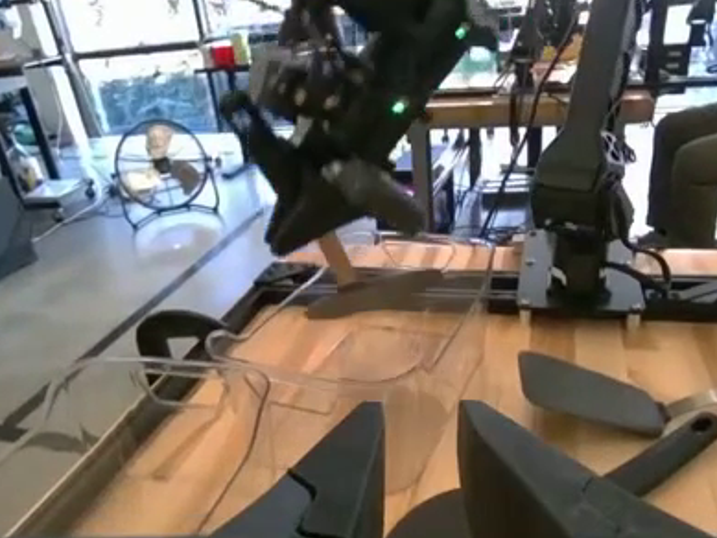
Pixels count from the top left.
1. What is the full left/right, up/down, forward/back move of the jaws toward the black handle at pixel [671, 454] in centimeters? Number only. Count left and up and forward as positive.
[-20.5, -17.7, 27.3]
